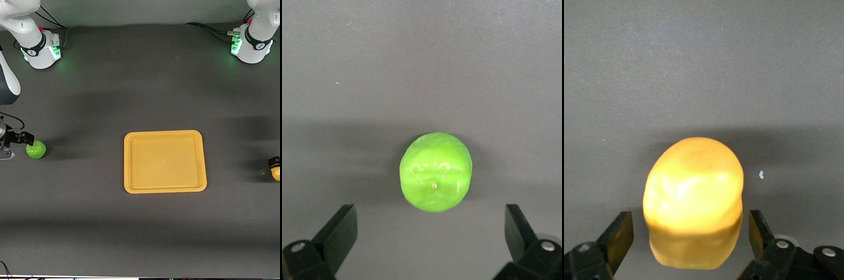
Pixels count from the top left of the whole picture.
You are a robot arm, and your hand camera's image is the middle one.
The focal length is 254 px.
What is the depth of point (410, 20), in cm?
26.8
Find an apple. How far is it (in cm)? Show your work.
Position in the image: (435, 170)
Edge pixels: (435, 132), (435, 212)
Size in pixels = 212 − 132 = 80 px
True size ≈ 8.1 cm
Depth = focal length × true size ÷ size in pixels = 254 × 8.1 ÷ 80 = 25.7 cm
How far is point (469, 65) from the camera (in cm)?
27.8
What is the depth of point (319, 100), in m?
0.286
